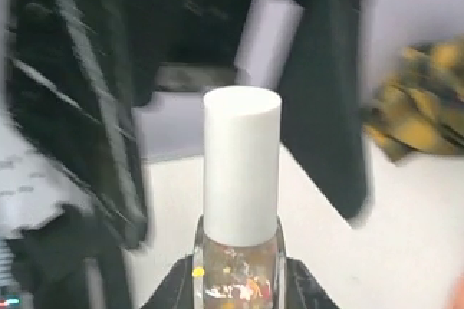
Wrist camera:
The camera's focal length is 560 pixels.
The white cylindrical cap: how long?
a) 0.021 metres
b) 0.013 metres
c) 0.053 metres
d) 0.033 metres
d) 0.033 metres
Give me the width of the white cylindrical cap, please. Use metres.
0.015 metres
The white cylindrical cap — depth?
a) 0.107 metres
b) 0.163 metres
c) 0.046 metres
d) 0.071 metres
a) 0.107 metres
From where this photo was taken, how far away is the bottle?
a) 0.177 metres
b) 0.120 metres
b) 0.120 metres
